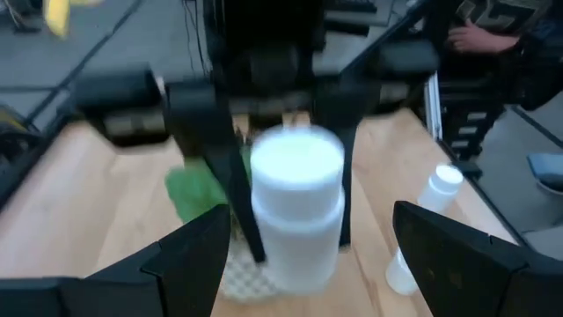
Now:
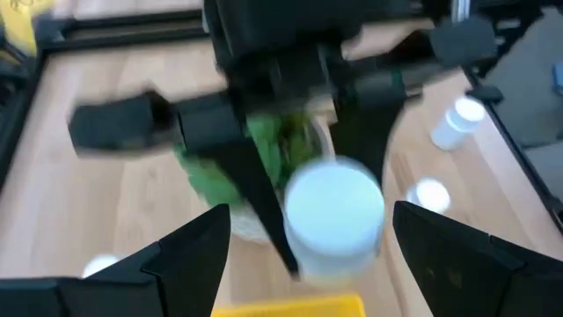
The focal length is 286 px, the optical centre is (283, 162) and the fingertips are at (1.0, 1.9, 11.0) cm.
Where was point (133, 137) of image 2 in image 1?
[128, 112]
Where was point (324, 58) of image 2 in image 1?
[296, 60]
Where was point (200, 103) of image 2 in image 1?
[187, 84]
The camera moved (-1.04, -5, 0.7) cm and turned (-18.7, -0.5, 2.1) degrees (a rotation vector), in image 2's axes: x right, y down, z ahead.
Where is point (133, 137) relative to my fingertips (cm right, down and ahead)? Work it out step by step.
Match in image 1: (128, 112)
Lens distortion: small
Corrected for the turn = (128, 112) rotated by (18.7, 0.5, -2.1) degrees = (109, 13)
Shift in y = 13 - 137 = -124 px
Pixels from centre = 13 - 162 = -149 px
Depth = (focal length * move down - pixels from centre * move ahead) / shift = (286 * (-5) - (-149) * 0.7) / (-124) = (-1430 - (-104.3)) / (-124) = -1325.7 / (-124) = 10.7 cm
Right of the camera = (x - centre x) * depth / focal length = (133 - 283) * 10.7 / 286 = -5.6 cm
Down from the camera = (y - centre y) * depth / focal length = (137 - 162) * 10.7 / 286 = -0.9 cm
From the fingertips = (right, down, depth) - fingertips = (-5.6, -0.9, 10.7) - (1.0, 1.9, 11.0) = (-6.6, -2.8, -0.3) cm
Between the fingers? no
